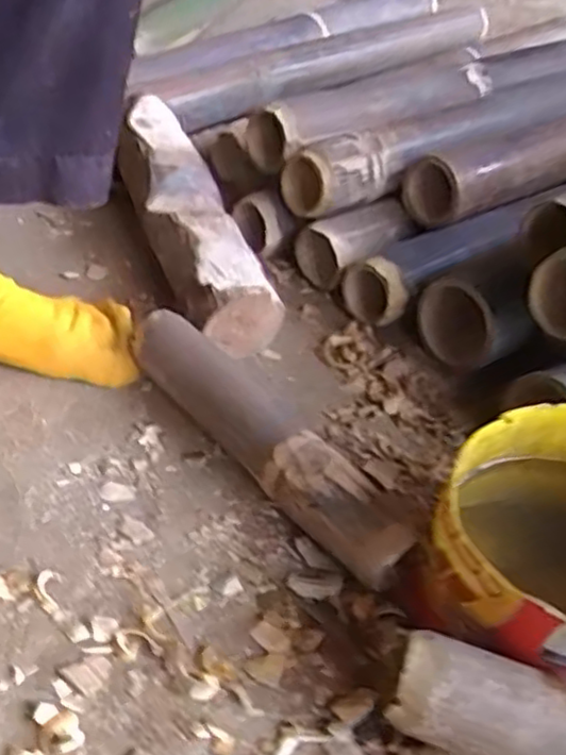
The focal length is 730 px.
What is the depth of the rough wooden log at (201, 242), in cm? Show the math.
Edges: (127, 110), (259, 352)
Physical size ≈ 24.6 cm
Size in pixels = √((259 - 127)² + (352 - 110)²) = 276 px
Distance from the camera = focal length · physical size / size in pixels = 730 · 24.6 / 276 = 65.1 cm
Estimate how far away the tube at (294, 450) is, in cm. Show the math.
Edges: (138, 323), (401, 559)
Physical size ≈ 24.0 cm
Size in pixels = √((401 - 138)² + (559 - 323)²) = 353 px
Distance from the camera = focal length · physical size / size in pixels = 730 · 24.0 / 353 = 49.6 cm
